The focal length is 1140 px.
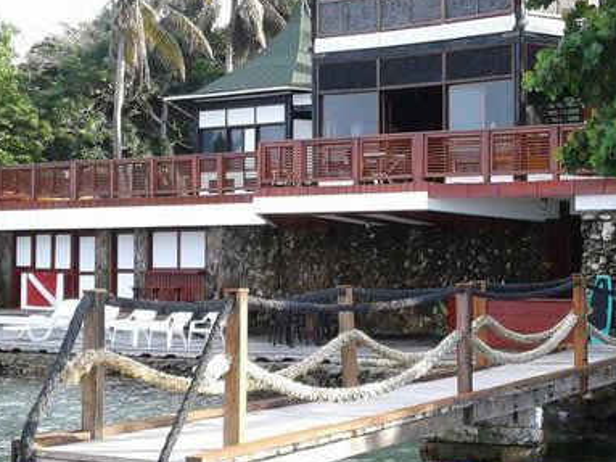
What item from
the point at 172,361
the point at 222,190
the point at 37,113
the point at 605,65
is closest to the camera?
the point at 605,65

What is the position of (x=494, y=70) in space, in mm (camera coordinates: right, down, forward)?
(3621, -3122, 21846)

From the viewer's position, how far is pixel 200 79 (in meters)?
42.2

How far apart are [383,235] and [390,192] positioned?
3433 mm

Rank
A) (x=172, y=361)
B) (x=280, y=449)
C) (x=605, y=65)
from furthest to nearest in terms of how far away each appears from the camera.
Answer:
(x=172, y=361)
(x=605, y=65)
(x=280, y=449)

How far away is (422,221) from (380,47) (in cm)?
372

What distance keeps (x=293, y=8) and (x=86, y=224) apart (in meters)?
20.5

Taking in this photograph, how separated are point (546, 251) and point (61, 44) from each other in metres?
27.1

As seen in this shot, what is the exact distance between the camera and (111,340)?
78.6 feet

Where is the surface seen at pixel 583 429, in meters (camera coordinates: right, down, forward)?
(4.02, 2.89, 16.52)

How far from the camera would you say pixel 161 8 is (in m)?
41.6

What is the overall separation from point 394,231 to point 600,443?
911 cm

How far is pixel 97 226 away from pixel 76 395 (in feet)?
23.4

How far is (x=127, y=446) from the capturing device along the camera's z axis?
8420mm

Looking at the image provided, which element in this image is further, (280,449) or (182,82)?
(182,82)

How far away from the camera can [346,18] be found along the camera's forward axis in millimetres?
23729

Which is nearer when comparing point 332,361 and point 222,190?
point 332,361

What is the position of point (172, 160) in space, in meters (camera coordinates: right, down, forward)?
(-3.01, -1.59, 25.55)

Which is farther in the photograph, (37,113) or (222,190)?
(37,113)

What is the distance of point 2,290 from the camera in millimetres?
30139

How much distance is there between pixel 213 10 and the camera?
4435 cm

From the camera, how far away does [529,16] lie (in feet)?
70.8

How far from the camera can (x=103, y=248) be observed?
27.8 m
